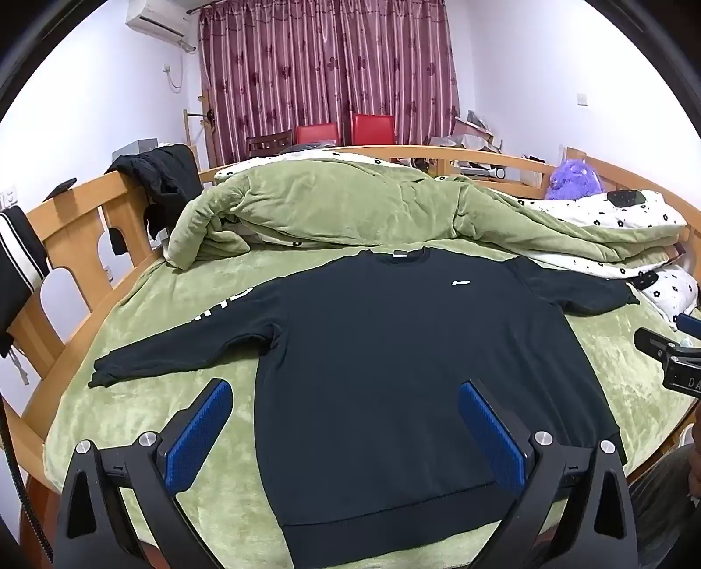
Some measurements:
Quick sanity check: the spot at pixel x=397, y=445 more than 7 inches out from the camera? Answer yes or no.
yes
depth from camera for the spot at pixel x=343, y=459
~0.278 meters
